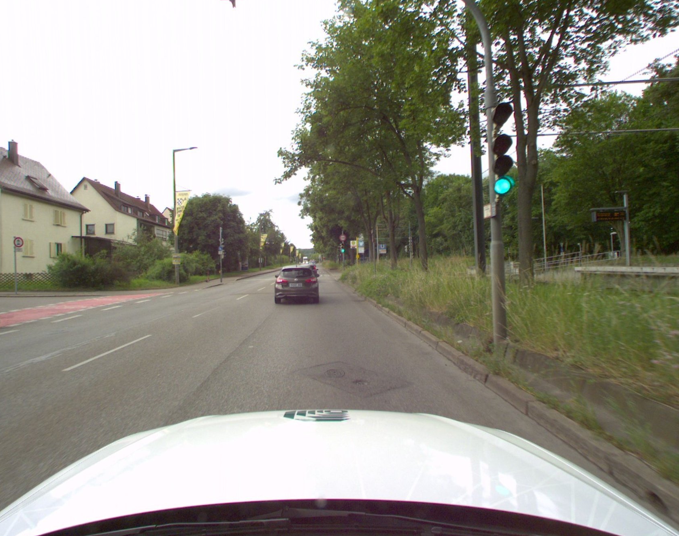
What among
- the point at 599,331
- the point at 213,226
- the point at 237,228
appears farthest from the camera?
the point at 237,228

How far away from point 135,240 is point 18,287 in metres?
15.9

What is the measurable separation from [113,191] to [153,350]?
173 ft

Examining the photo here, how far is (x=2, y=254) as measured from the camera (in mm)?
26713

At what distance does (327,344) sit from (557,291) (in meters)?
4.05

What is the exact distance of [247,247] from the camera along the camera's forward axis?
57854 millimetres

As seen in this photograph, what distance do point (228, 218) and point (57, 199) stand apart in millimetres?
17810

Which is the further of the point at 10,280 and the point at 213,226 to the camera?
the point at 213,226

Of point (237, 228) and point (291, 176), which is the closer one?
point (291, 176)

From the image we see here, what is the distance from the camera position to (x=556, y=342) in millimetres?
4779

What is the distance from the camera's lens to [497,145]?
5.64 m

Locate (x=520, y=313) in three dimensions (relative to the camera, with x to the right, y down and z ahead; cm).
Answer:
(254, 64, 584)

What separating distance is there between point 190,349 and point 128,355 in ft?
3.40

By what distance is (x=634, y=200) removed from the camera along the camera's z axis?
25335 mm

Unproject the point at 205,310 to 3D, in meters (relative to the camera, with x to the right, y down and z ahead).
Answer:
(-4.79, 1.48, 13.53)

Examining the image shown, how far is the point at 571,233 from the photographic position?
37651mm

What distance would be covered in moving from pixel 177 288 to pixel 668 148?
1276 inches

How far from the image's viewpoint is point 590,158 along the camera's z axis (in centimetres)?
2581

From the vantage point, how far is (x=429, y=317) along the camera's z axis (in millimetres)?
7939

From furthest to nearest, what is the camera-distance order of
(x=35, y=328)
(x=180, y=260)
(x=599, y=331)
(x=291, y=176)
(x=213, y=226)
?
(x=213, y=226) > (x=180, y=260) > (x=291, y=176) > (x=35, y=328) > (x=599, y=331)

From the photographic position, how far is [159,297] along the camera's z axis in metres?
20.2

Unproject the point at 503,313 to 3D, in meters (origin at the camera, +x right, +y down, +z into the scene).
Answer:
(2.41, 0.67, 6.09)

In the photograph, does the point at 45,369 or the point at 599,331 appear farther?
the point at 45,369
